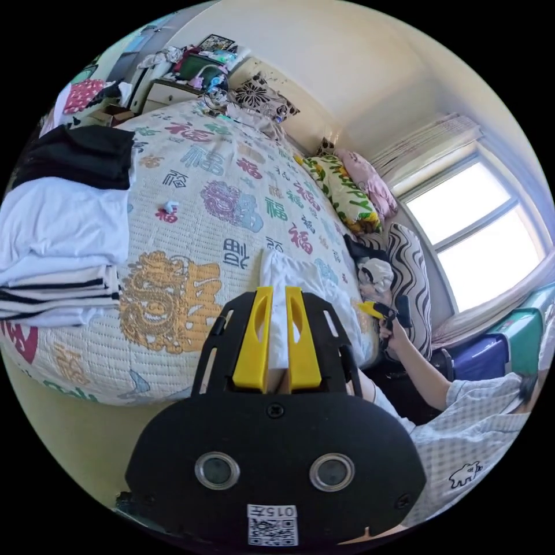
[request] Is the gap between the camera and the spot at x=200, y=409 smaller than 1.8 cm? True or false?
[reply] False.
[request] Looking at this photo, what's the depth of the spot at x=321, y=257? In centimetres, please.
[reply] 56.3 cm.
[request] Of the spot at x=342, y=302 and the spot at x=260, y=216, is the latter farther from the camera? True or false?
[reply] False.
